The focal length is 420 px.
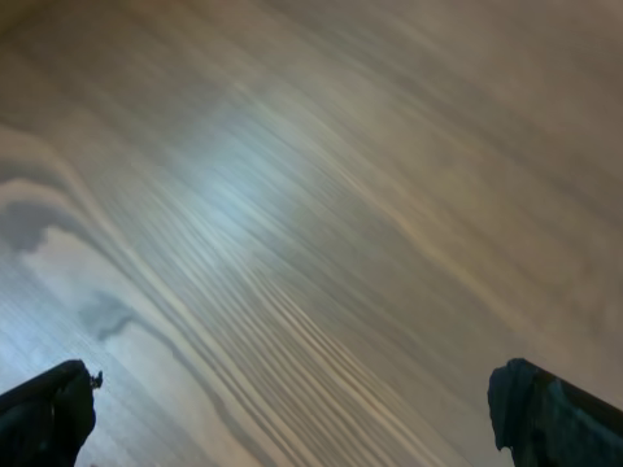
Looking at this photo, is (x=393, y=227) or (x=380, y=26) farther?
(x=380, y=26)

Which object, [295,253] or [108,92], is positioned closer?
[295,253]

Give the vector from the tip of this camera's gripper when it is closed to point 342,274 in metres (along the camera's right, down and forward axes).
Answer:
(0.033, 0.006, 0.315)

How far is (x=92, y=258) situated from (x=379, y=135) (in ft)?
1.039

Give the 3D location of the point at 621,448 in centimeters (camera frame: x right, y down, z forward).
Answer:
(4.6, 3.2, 6.3)

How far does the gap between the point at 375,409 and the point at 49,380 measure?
347mm

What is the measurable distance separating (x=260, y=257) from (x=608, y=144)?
381mm

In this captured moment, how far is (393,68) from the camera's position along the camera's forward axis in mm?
464

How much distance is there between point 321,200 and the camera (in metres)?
0.427

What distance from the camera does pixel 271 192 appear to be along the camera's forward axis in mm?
428

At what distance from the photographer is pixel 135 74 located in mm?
456

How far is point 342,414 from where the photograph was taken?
0.381 m

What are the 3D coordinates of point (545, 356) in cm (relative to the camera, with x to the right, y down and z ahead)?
(21.8, 11.4, 39.6)

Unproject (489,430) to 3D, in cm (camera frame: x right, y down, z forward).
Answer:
(16.0, 17.7, 38.0)

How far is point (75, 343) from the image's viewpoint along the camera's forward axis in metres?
0.389

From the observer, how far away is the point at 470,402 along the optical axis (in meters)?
0.385

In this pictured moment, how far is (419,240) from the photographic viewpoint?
1.375 feet

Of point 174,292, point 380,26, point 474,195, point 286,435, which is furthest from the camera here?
point 380,26

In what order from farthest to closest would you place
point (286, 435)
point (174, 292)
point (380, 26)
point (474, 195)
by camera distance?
point (380, 26) > point (474, 195) > point (174, 292) > point (286, 435)

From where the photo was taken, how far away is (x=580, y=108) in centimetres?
45.7

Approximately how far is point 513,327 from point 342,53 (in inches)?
13.16

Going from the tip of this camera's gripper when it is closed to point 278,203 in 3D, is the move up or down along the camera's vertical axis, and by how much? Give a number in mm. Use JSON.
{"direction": "up", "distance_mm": 65}

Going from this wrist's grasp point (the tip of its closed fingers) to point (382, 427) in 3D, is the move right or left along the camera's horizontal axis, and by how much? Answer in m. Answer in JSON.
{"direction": "right", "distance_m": 0.067}

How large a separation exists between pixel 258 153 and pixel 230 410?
25.1 cm

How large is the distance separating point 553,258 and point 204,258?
0.342m

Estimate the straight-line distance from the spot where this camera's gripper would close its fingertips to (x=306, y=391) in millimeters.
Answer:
310
